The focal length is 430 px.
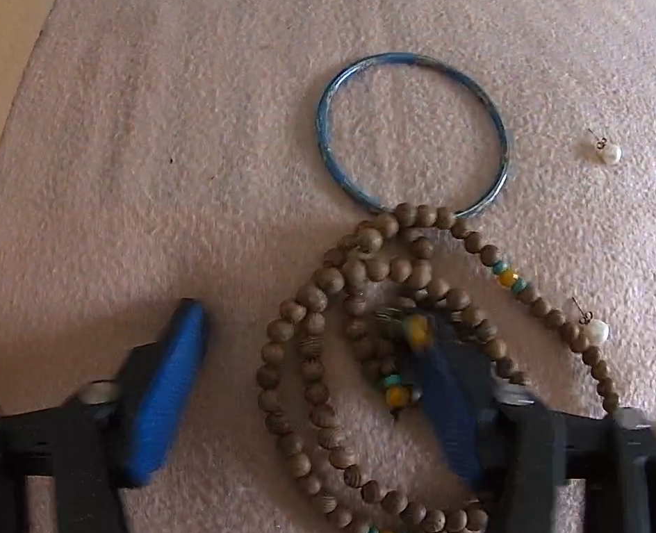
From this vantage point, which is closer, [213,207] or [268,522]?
[268,522]

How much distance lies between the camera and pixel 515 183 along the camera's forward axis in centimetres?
13.7

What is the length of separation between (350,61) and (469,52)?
2.06 inches

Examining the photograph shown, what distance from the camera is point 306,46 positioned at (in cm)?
14.6

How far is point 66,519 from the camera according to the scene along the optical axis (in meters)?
0.047

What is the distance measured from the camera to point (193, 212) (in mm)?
123

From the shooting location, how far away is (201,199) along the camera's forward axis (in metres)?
0.124

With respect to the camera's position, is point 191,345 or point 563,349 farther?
point 563,349

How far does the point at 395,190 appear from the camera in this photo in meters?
0.132

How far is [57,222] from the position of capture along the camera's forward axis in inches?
4.61

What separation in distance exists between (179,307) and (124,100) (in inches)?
3.13

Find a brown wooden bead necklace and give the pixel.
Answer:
(313, 298)

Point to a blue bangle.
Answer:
(412, 135)

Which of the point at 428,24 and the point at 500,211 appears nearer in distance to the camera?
the point at 500,211

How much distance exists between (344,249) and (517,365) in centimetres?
6.4

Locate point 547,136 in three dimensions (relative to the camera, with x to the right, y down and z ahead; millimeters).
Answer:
(86, -47, 145)

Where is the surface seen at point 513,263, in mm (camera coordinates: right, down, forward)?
(60, 1, 129)

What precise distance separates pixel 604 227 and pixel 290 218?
115 mm

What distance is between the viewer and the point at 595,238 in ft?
0.441
